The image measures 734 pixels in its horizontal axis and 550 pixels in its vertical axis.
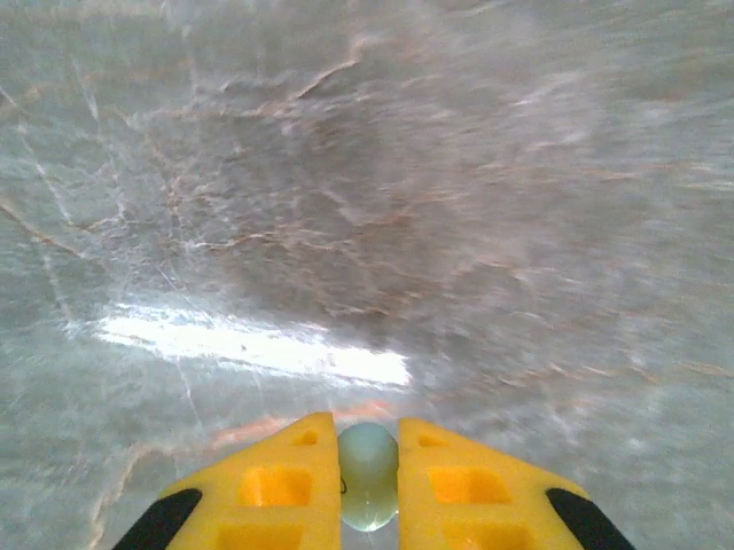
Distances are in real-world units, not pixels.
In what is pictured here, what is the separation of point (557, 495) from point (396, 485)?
0.036 meters

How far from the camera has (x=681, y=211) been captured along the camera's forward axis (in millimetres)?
119

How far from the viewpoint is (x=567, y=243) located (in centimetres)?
11.9

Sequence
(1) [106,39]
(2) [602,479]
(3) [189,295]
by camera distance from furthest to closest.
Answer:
(2) [602,479] > (3) [189,295] > (1) [106,39]

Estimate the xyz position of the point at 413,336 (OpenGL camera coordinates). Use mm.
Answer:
(12, -18, -125)

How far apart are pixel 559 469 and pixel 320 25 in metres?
0.147

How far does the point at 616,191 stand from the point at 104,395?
14.8 cm

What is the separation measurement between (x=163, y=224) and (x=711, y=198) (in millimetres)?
142

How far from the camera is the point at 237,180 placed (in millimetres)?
107

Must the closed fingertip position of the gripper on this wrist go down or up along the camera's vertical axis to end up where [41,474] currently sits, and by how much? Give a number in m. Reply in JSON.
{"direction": "down", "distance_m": 0.024}

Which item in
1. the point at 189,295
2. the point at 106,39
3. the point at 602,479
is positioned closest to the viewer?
the point at 106,39

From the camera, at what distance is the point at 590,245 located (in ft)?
0.394

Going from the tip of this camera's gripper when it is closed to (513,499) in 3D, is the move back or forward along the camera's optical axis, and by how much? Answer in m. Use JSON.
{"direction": "back", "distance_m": 0.030}

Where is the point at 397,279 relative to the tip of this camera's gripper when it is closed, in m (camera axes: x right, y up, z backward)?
(0.006, 0.033, -0.025)

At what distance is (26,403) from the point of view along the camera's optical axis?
0.121m

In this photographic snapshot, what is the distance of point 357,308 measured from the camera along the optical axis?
4.73 inches

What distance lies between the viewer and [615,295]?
0.126 m

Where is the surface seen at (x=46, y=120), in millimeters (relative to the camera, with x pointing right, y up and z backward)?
(-72, 33, -99)

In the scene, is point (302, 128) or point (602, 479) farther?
point (602, 479)

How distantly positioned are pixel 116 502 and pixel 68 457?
0.020m

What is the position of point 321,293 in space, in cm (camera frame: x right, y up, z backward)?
(-1.3, -0.6, -11.8)

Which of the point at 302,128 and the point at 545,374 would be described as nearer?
the point at 302,128

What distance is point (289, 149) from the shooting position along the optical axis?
10.5 centimetres

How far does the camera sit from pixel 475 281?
12.1cm

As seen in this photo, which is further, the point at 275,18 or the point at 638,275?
the point at 638,275

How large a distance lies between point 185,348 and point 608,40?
5.12 inches

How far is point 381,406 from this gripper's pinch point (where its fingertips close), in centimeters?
3.8
